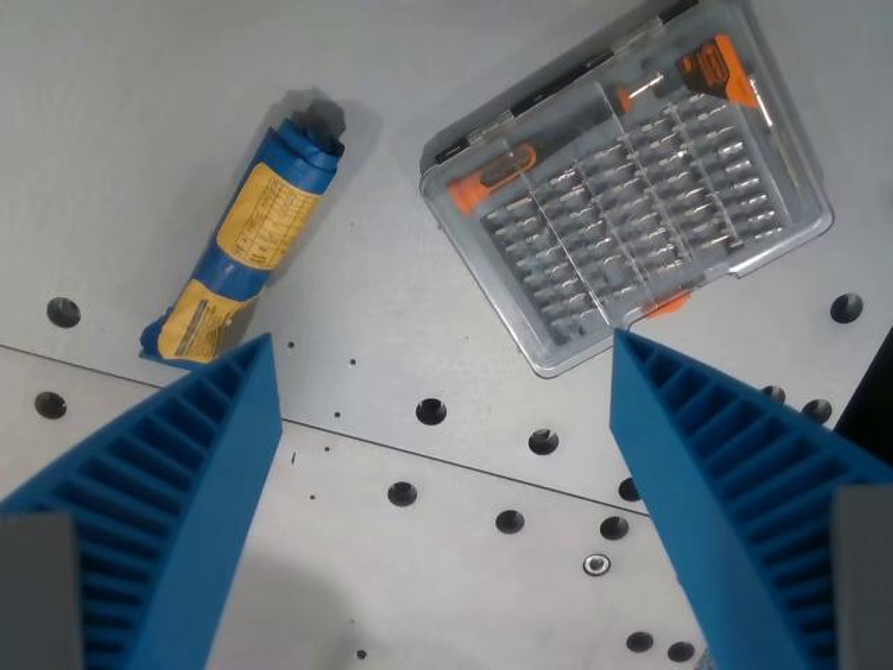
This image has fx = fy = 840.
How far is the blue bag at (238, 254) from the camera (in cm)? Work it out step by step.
Actual span: about 16.2 cm
Edge pixels: (170, 364), (333, 102)
Span in the image = sqrt((333 - 170)^2 + (364 - 102)^2) = 309 px
Distance from the camera = focal length * actual span / span in the image = 840 * 16.2 / 309 = 44.0 cm
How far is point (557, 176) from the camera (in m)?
0.421
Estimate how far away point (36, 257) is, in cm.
45.6
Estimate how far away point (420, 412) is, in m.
0.503
